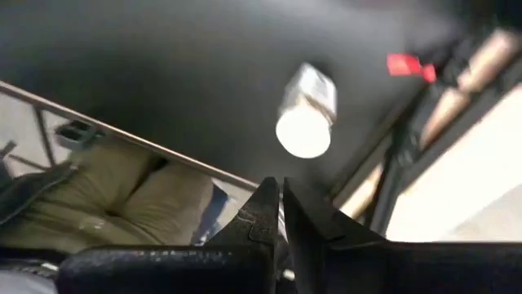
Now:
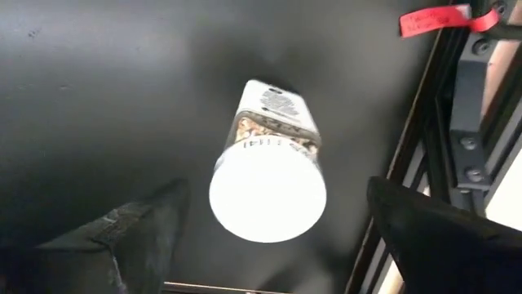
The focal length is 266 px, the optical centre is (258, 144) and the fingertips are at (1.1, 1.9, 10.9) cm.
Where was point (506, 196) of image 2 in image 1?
[433, 179]
